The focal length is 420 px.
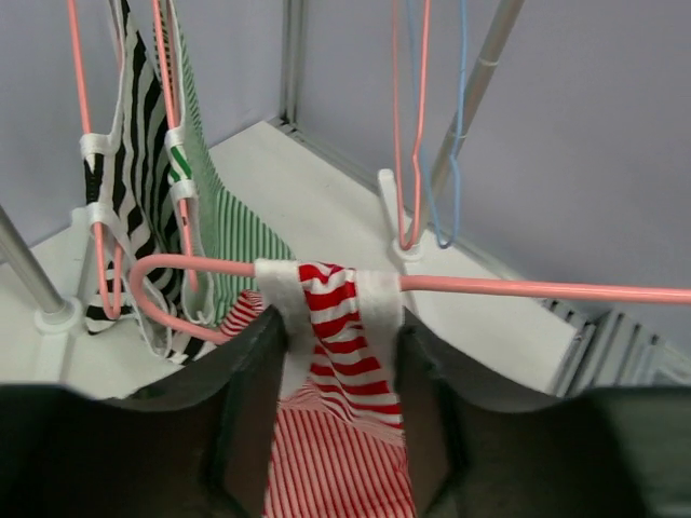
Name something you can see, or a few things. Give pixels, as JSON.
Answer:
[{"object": "pink hanger", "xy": [518, 287]}]

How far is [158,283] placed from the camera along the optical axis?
36.6 centimetres

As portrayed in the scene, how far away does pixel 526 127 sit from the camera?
24.25 inches

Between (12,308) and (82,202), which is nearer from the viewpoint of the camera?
(12,308)

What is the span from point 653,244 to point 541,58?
31.0 centimetres

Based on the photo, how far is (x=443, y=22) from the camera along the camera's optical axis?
1.964 feet

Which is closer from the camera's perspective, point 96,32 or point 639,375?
point 96,32

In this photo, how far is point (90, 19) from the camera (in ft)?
1.620

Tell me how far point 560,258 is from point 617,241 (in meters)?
0.095

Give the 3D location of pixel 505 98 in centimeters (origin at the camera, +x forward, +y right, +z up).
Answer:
(60.9, 23.1, 24.0)

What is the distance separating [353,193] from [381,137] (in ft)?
0.409

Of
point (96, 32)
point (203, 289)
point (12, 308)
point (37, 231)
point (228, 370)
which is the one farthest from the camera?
point (37, 231)

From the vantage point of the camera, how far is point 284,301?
0.131 m

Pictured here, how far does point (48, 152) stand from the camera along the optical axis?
0.550 meters

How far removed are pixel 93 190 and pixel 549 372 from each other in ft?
2.038

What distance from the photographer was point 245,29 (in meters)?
0.690

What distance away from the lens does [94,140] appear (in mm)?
248

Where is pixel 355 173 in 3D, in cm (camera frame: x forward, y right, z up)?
(83.5, 1.7, 17.8)
